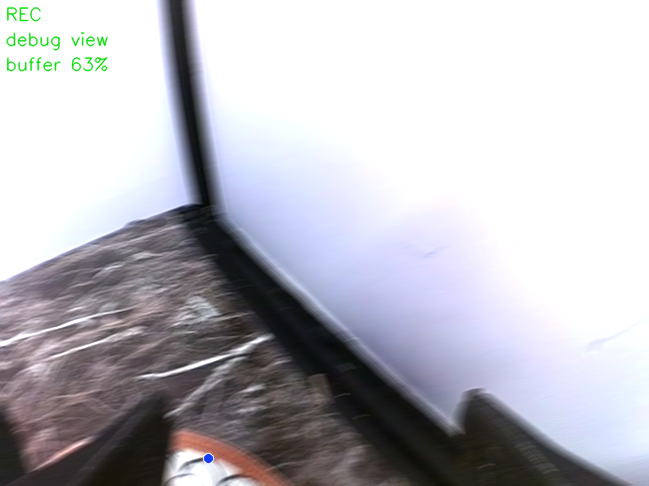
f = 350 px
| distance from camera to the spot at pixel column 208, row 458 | 16.9cm |
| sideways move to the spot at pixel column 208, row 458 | 6.2cm to the left |
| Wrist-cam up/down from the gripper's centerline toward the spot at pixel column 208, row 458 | Down |
